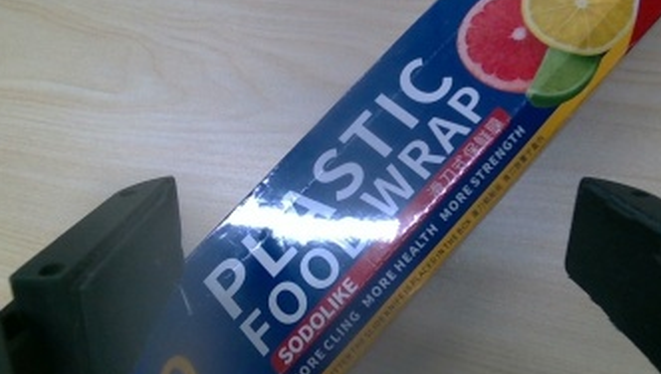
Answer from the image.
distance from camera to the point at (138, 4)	8 in
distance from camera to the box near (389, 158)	4 in
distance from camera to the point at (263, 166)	7 in
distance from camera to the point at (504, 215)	6 in
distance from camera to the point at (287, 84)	7 in
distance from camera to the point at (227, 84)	7 in
